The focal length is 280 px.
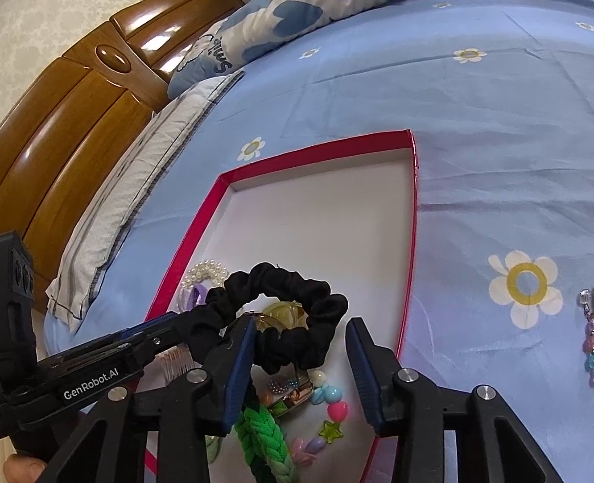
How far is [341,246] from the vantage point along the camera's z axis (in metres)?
0.192

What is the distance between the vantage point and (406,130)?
0.618 ft

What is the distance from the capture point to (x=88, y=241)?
17.13 inches

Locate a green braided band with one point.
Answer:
(266,441)

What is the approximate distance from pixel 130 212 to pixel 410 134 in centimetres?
51.3

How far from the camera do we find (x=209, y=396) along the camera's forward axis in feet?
0.231

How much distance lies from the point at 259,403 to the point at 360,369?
0.059m

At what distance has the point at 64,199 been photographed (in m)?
0.640

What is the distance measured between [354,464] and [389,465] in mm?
18

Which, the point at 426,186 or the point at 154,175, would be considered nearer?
the point at 426,186

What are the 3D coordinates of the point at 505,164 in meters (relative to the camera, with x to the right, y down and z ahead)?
(0.152, -0.058, 0.152)

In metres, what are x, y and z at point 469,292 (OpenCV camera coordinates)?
(0.095, 0.027, 0.127)

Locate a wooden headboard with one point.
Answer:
[68, 93]

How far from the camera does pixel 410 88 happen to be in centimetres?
25.6

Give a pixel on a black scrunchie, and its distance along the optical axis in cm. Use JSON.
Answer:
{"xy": [286, 303], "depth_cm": 14.5}

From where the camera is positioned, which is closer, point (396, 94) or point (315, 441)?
point (315, 441)

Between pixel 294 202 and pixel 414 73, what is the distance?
0.736 ft

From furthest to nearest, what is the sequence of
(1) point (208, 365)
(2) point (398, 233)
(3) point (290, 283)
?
(2) point (398, 233)
(3) point (290, 283)
(1) point (208, 365)

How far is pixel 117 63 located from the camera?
0.725 meters

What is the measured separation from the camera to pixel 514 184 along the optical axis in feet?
0.466
